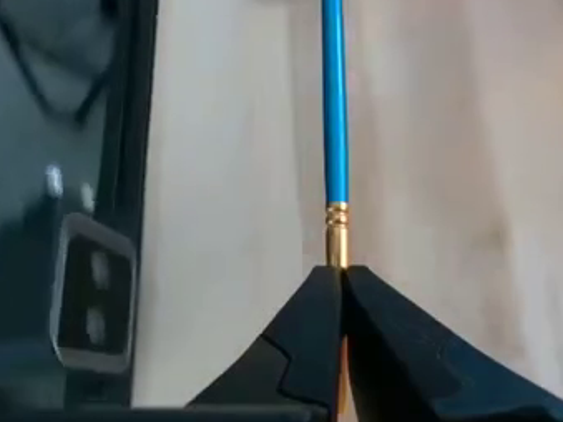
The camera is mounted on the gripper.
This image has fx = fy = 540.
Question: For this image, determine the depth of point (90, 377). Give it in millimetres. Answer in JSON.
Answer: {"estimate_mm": 182}

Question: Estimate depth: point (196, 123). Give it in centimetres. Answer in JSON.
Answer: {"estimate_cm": 23.4}

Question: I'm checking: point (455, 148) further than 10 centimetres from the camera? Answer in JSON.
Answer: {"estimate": true}

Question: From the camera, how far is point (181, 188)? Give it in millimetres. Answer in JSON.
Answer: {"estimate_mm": 225}

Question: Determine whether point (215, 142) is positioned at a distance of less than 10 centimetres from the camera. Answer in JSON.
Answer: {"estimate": false}

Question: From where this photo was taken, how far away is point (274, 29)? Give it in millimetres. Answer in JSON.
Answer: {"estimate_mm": 245}

